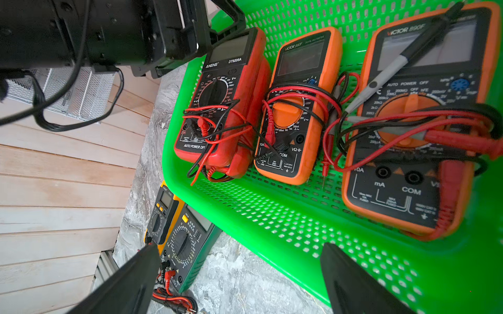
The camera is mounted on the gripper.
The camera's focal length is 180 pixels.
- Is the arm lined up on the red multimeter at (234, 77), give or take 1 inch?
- no
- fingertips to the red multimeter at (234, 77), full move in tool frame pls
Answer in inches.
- 0.4 inches left, 2.8 inches up, 6.9 inches forward
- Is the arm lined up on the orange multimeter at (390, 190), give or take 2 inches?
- no
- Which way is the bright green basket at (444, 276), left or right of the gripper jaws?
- right
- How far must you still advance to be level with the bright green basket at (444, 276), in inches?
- 0.6 inches
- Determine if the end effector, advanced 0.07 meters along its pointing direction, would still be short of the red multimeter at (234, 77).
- yes
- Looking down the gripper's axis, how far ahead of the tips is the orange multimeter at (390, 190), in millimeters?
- 56 millimeters
